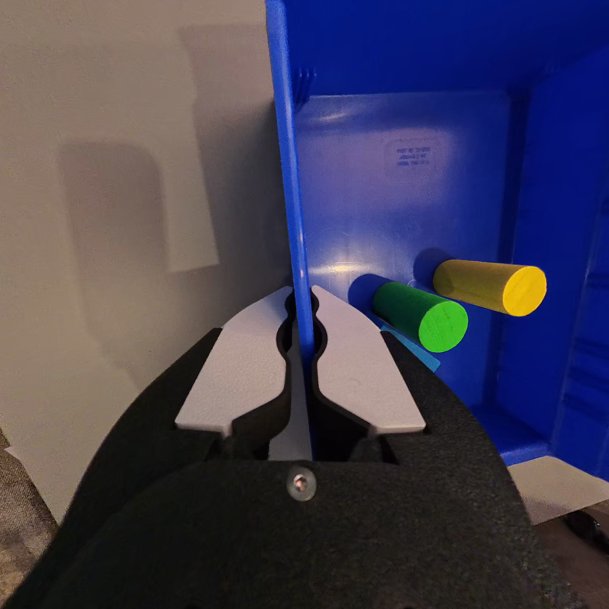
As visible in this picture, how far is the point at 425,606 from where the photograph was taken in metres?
0.037

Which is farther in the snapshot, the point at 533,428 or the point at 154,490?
the point at 533,428

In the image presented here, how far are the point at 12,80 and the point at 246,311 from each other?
0.177 meters

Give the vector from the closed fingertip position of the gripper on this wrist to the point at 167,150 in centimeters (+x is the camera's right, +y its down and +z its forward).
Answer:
(-8.1, -8.4, 0.8)

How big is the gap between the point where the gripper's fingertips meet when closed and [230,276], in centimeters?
6.2

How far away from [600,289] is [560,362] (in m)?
0.059

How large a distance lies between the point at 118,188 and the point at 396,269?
190mm

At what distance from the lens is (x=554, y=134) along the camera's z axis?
6.57 inches

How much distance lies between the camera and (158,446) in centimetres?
5.8

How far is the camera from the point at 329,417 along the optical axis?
0.230 ft

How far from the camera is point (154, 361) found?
0.183 metres

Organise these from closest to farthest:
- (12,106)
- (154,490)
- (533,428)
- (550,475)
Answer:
1. (154,490)
2. (12,106)
3. (533,428)
4. (550,475)

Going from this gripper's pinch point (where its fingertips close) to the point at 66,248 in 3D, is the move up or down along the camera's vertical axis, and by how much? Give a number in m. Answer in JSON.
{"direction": "up", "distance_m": 0.026}

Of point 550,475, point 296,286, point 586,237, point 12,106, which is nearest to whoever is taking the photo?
point 296,286

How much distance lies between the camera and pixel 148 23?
0.137m

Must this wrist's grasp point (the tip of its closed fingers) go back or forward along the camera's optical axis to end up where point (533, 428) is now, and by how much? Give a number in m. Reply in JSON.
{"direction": "forward", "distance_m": 0.067}

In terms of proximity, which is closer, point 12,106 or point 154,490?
point 154,490

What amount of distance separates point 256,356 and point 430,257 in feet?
0.552

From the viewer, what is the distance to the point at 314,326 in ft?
0.334

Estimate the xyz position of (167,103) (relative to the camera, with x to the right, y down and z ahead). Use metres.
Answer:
(-0.079, -0.115, 0.147)

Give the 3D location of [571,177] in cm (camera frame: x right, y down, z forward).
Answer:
(17.1, -8.1, 16.3)

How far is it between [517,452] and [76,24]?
390 mm

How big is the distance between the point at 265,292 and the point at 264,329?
92mm

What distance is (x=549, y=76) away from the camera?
16.1 cm

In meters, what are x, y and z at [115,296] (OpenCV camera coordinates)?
(-0.124, -0.005, 0.167)

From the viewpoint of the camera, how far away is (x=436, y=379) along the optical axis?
0.077 m

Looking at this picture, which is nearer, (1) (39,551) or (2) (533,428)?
(2) (533,428)
